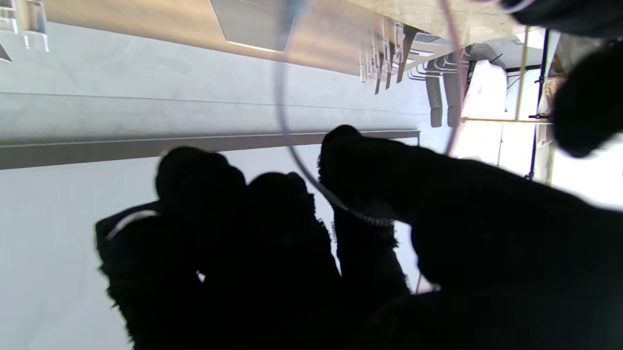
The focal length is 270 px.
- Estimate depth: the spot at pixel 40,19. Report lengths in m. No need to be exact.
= 0.31
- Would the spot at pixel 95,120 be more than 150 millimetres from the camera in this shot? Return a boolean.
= true
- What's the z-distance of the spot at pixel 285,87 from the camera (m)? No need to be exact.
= 0.56
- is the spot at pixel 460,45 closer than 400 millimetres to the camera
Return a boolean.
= false
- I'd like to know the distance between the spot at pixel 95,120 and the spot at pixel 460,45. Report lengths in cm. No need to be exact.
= 97
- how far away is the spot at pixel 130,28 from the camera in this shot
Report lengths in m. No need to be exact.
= 0.37
